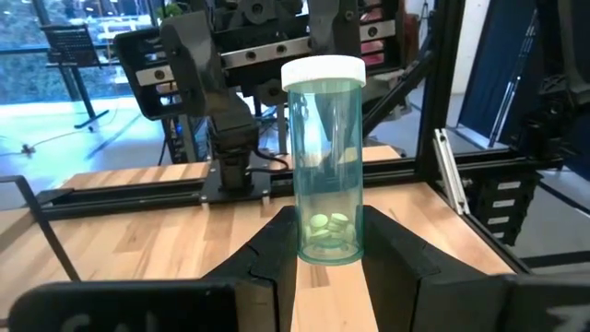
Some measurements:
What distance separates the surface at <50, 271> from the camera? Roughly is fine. roughly 0.4 m
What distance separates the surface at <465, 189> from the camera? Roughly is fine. roughly 0.6 m
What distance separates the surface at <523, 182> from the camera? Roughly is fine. roughly 0.6 m
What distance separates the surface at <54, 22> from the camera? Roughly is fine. roughly 3.3 m
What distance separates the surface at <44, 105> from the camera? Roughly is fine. roughly 3.6 m
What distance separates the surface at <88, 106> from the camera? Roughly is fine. roughly 3.7 m
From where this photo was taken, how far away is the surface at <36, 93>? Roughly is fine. roughly 3.6 m
